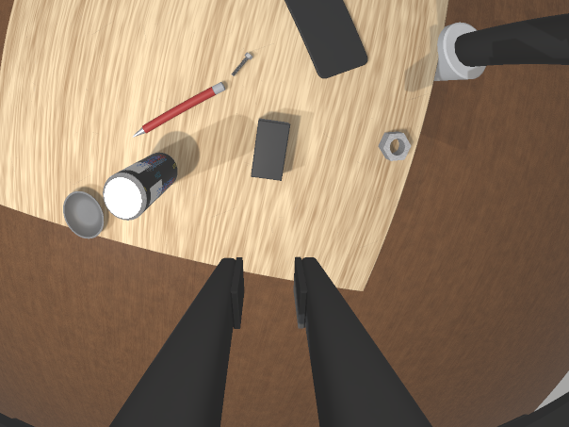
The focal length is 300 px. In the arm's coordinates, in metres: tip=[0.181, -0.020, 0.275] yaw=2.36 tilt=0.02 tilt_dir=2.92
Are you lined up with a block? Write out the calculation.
Block: at (270, 149)
Spot straight below the gripper: (264, 154)
Gap right in the image ≈ 0.008 m
Gap up in the image ≈ 0.006 m
Image right, in the arm's axes = (cos(yaw), sin(yaw)) = (cos(2.36), sin(2.36)) = (-0.710, 0.704)
Image up, in the arm's axes = (-sin(yaw), cos(yaw)) = (-0.704, -0.710)
Move = gap right × image right + gap up × image up = 0.008 × (-0.710, 0.704) + 0.006 × (-0.704, -0.710) = (-0.010, 0.001) m
Target = tip + move = (0.181, -0.020) + (-0.010, 0.001) = (0.171, -0.019) m
Distance to move = √((-0.010)² + 0.001²) = 0.010 m
Lined up (within 0.02 m)? 0.010 < 0.02, so yes
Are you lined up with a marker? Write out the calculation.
Marker: at (181, 108)
Spot straight below the gripper: (264, 154)
Gap right in the image ≈ -0.111 m
Gap up in the image ≈ 0.061 m
Image right, in the arm's axes = (cos(yaw), sin(yaw)) = (cos(2.36), sin(2.36)) = (-0.710, 0.704)
Image up, in the arm's axes = (-sin(yaw), cos(yaw)) = (-0.704, -0.710)
Move = gap right × image right + gap up × image up = -0.111 × (-0.710, 0.704) + 0.061 × (-0.704, -0.710) = (0.036, -0.121) m
Target = tip + move = (0.181, -0.020) + (0.036, -0.121) = (0.217, -0.141) m
Distance to move = √(0.036² + (-0.121)²) = 0.126 m
Lined up (within 0.02 m)? 0.126 ≥ 0.02, so no
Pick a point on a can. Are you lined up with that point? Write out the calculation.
Can: at (138, 186)
Spot straight below the gripper: (264, 154)
Gap right in the image ≈ -0.129 m
Gap up in the image ≈ -0.013 m
Image right, in the arm's axes = (cos(yaw), sin(yaw)) = (cos(2.36), sin(2.36)) = (-0.710, 0.704)
Image up, in the arm's axes = (-sin(yaw), cos(yaw)) = (-0.704, -0.710)
Move = gap right × image right + gap up × image up = -0.129 × (-0.710, 0.704) + (-0.013) × (-0.704, -0.710) = (0.101, -0.082) m
Target = tip + move = (0.181, -0.020) + (0.101, -0.082) = (0.282, -0.102) m
Distance to move = √(0.101² + (-0.082)²) = 0.130 m
Lined up (within 0.02 m)? 0.130 ≥ 0.02, so no
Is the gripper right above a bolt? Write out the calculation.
Bolt: at (242, 63)
Spot straight below the gripper: (264, 154)
Gap right in the image ≈ -0.028 m
Gap up in the image ≈ 0.119 m
Image right, in the arm's axes = (cos(yaw), sin(yaw)) = (cos(2.36), sin(2.36)) = (-0.710, 0.704)
Image up, in the arm's axes = (-sin(yaw), cos(yaw)) = (-0.704, -0.710)
Move = gap right × image right + gap up × image up = -0.028 × (-0.710, 0.704) + 0.119 × (-0.704, -0.710) = (-0.064, -0.104) m
Target = tip + move = (0.181, -0.020) + (-0.064, -0.104) = (0.117, -0.124) m
Distance to move = √((-0.064)² + (-0.104)²) = 0.122 m
Lined up (within 0.02 m)? 0.122 ≥ 0.02, so no
